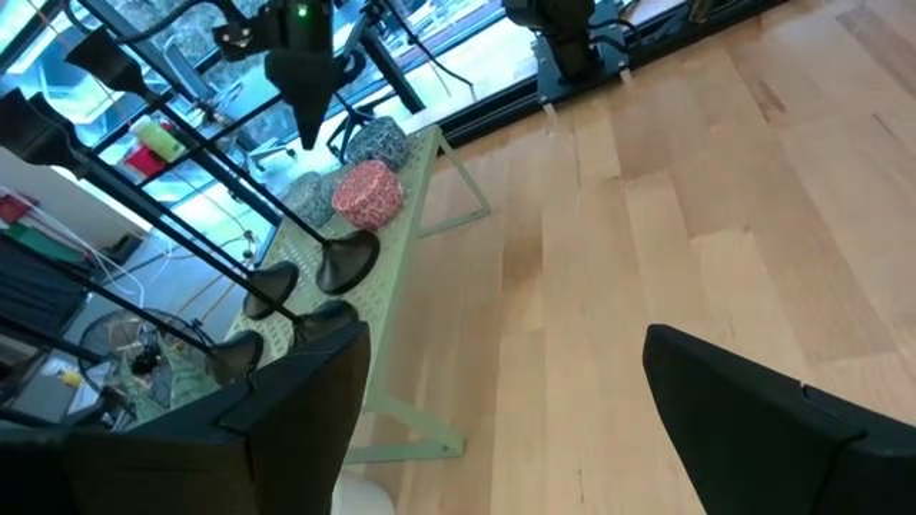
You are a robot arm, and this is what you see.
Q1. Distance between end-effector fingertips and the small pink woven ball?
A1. 0.323 metres, roughly.

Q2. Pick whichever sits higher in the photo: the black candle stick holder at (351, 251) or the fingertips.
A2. The black candle stick holder at (351, 251) is higher in the photo.

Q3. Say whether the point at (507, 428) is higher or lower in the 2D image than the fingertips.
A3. In the 2D image, the point at (507, 428) appears lower than the fingertips.

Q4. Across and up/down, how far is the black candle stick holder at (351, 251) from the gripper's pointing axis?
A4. You'd move 0.109 metres to the left and 0.075 metres down.

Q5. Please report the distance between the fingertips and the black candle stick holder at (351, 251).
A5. Around 0.319 metres, I'd say.

